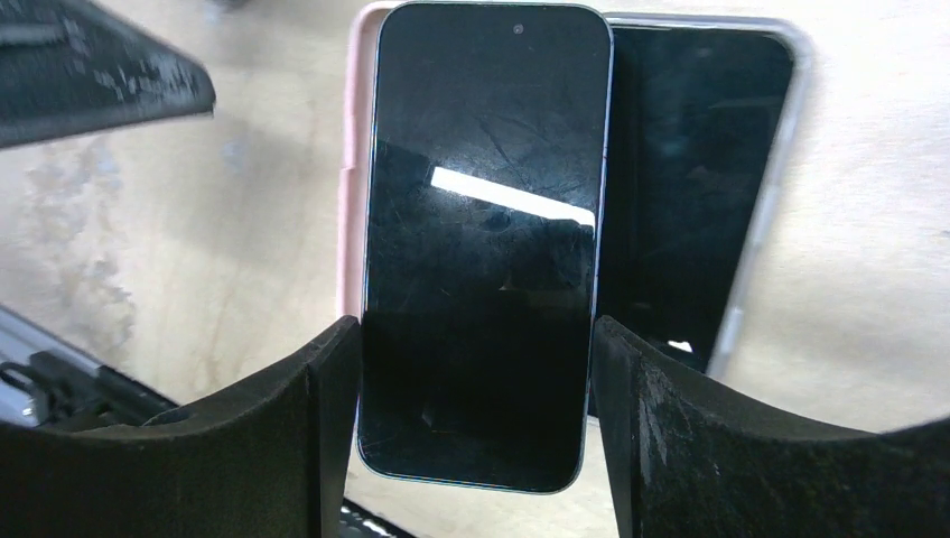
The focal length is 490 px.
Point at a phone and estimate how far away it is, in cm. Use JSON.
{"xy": [493, 72], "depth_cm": 13.8}
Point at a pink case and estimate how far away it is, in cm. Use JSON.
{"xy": [364, 30], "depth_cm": 20.6}
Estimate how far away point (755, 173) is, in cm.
15.3
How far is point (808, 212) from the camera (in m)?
0.160
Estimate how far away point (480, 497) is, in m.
0.246
